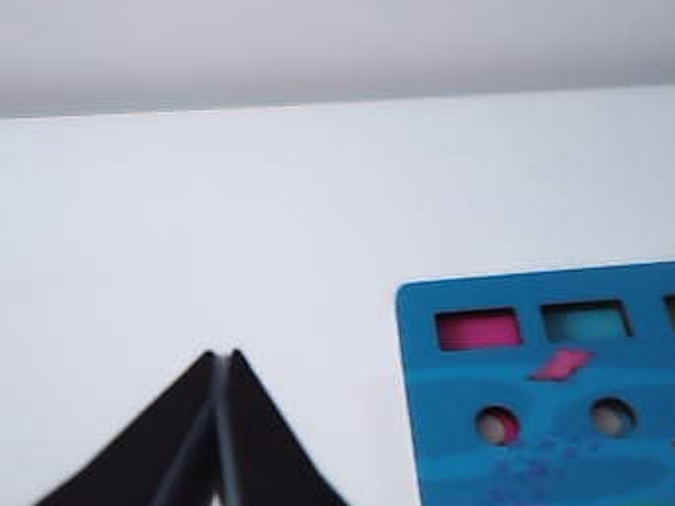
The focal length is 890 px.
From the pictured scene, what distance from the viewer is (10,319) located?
399 mm

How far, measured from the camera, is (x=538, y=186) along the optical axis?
47.7cm

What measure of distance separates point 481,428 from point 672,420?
0.175 feet

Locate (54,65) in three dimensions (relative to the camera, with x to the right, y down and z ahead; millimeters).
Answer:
(-164, -108, 505)

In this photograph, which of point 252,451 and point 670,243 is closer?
point 252,451

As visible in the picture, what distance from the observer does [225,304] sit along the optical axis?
1.316 feet

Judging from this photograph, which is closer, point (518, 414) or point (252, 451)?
point (252, 451)

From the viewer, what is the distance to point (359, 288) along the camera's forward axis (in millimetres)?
409

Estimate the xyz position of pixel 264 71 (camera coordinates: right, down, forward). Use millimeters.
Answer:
(-43, -108, 528)

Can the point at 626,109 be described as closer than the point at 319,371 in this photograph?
No

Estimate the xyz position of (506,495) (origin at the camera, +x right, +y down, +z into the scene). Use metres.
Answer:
(0.046, 0.067, 0.252)

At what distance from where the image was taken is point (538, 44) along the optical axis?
0.542 m

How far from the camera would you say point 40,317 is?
398 mm

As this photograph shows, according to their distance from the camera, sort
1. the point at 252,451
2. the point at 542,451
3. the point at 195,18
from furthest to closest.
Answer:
the point at 195,18
the point at 542,451
the point at 252,451

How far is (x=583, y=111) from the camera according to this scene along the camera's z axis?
0.547 metres

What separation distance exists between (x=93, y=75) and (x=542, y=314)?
0.328 metres

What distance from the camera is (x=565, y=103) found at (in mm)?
553

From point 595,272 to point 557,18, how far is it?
28.3 centimetres

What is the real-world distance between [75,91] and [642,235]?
0.321 metres

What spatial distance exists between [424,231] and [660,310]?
170 millimetres

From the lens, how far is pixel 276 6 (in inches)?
19.90

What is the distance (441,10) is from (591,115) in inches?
4.34

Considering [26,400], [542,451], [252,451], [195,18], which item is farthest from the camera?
[195,18]
